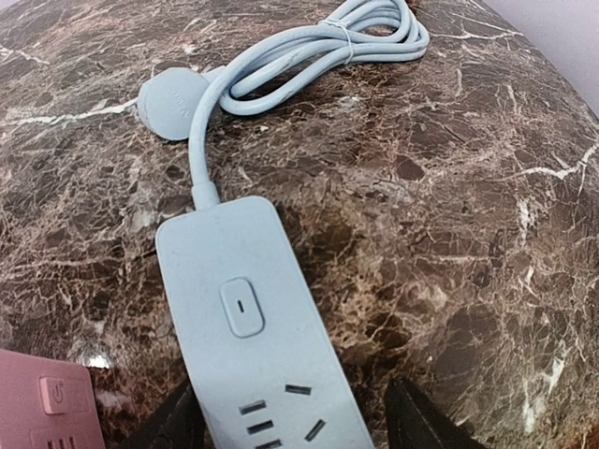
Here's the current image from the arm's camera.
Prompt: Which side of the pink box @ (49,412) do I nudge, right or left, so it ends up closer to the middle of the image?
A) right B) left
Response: B

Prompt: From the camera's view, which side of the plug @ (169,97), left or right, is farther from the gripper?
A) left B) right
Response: A

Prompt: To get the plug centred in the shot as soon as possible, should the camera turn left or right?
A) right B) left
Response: B

